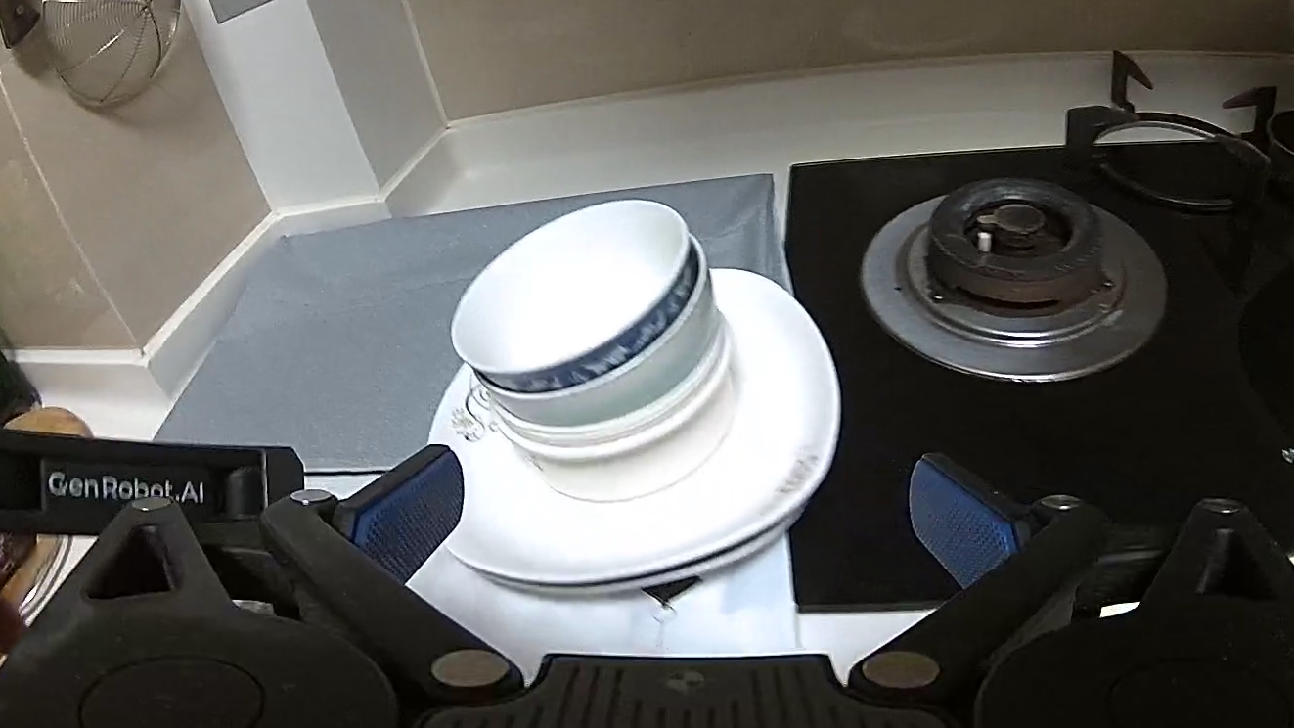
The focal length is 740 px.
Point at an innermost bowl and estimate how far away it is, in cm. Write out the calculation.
Location: (578, 281)
Edge pixels: (456, 352), (683, 221)
Span in the image = √((683 - 456)² + (352 - 221)²) = 262 px
Real span ≈ 12.3 cm
Depth = focal length × real span / span in the image = 740 × 12.3 / 262 = 34.7 cm
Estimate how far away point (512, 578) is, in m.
0.323
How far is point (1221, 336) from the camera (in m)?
0.369
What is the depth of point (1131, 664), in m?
0.052
